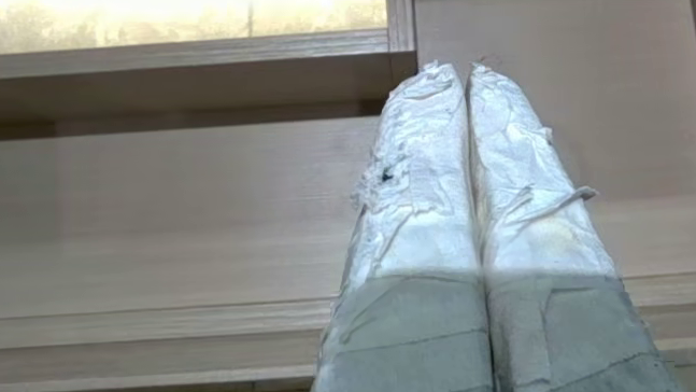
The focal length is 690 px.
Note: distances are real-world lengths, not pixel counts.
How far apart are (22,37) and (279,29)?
0.24 meters

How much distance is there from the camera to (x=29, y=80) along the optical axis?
51.8 centimetres

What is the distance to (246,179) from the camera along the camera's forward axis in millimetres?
607

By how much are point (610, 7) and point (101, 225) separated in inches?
19.04

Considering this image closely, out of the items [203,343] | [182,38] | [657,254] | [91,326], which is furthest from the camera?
[182,38]

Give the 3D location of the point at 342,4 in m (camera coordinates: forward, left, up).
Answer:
(0.651, 0.005, 0.182)

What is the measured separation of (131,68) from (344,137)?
187mm

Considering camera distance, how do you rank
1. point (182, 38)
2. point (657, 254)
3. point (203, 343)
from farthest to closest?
point (182, 38)
point (657, 254)
point (203, 343)

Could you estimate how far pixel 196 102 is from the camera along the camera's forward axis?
23.42 inches

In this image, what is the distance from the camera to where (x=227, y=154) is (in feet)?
2.01

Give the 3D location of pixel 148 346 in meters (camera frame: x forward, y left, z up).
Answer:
(0.412, 0.111, -0.084)

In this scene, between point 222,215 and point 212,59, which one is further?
point 222,215

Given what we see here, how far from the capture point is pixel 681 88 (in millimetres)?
579

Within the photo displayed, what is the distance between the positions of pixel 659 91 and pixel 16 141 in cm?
56.4

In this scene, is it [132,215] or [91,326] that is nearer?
[91,326]

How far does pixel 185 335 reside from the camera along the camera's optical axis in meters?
0.45

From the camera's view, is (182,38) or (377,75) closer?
(377,75)

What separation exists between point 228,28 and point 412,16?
23.4 cm

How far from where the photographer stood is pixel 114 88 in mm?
543

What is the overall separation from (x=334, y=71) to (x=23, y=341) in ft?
0.90

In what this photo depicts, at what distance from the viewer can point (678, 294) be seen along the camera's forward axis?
43.8 centimetres

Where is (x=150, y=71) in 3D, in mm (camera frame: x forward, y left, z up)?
(505, 141, 90)

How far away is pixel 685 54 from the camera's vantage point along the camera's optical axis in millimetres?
583
